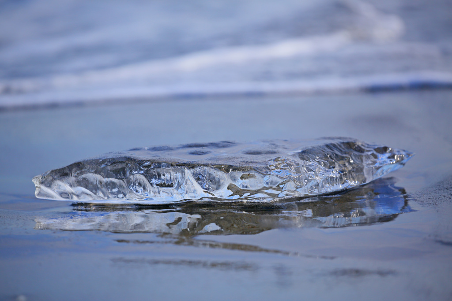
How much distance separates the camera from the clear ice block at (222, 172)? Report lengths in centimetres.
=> Around 62.4 cm
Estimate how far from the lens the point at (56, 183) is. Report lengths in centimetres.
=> Around 66.3 cm
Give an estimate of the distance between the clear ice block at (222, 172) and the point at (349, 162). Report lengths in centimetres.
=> Around 18.0 cm
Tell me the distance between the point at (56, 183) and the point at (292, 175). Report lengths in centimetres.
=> Around 29.6 cm
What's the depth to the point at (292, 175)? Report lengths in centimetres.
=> Around 63.2 cm
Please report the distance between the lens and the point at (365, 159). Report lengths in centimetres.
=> Around 70.8 cm
